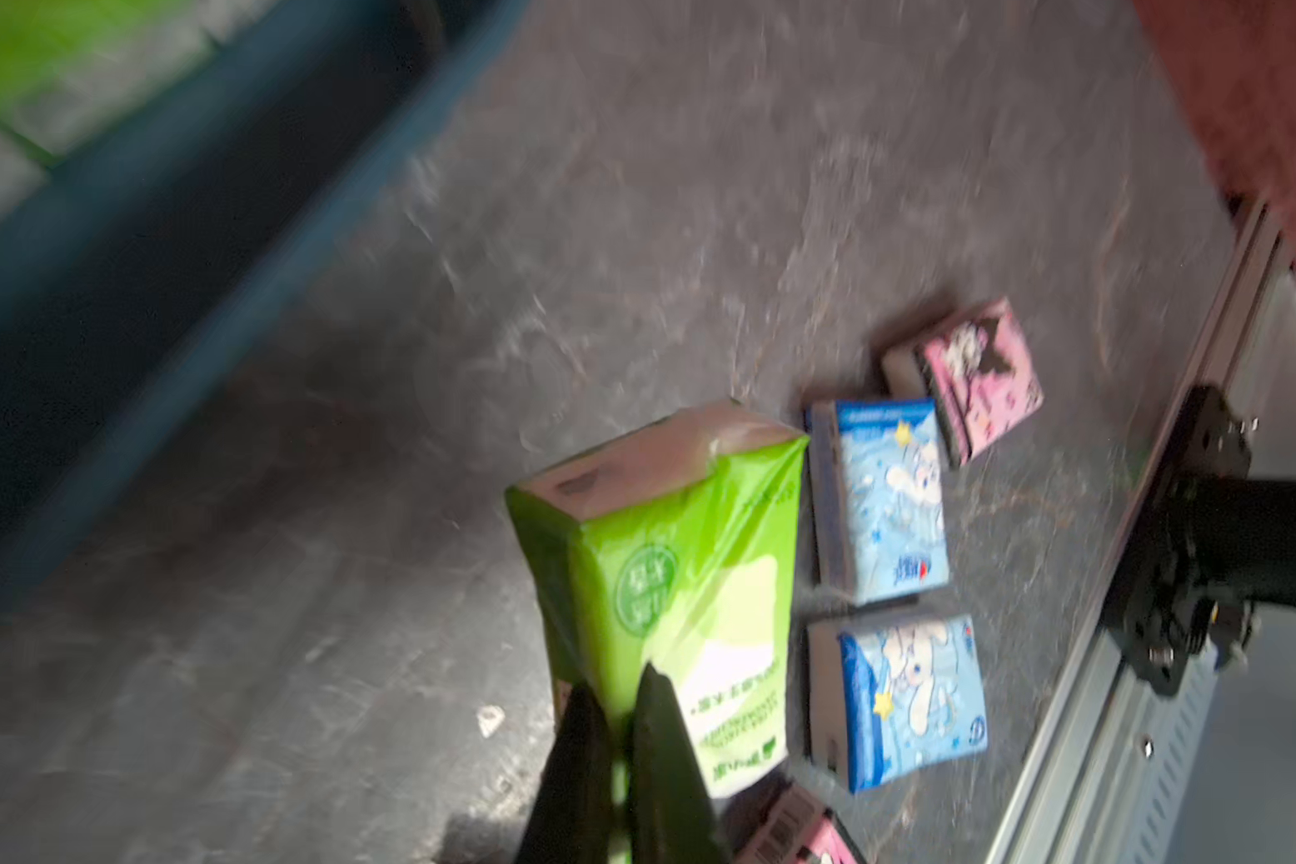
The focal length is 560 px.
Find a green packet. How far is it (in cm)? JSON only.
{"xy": [655, 529], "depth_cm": 8.4}
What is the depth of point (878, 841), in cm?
24.0
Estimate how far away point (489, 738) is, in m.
0.178
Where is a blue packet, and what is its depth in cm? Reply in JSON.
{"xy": [894, 671], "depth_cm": 21.5}
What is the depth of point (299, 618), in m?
0.159
